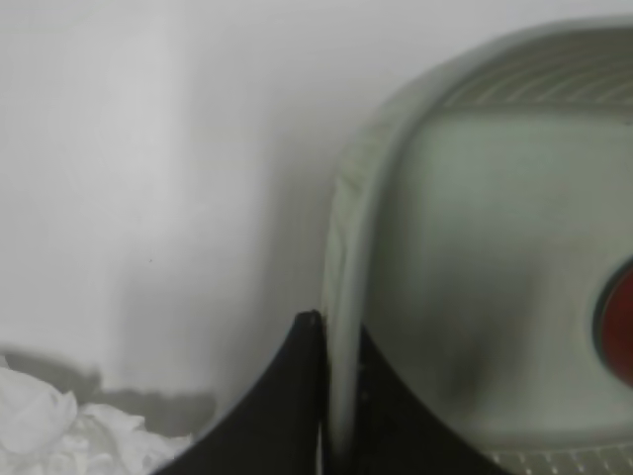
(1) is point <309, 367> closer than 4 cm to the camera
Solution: no
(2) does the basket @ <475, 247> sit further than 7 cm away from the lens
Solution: yes
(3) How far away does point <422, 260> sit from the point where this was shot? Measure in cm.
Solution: Point <422, 260> appears at a camera distance of 16.2 cm.
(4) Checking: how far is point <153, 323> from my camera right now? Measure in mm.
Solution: Along the camera's viewing axis, point <153, 323> is 168 mm out.
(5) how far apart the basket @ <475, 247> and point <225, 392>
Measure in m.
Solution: The Euclidean distance from the basket @ <475, 247> to point <225, 392> measures 0.102 m.
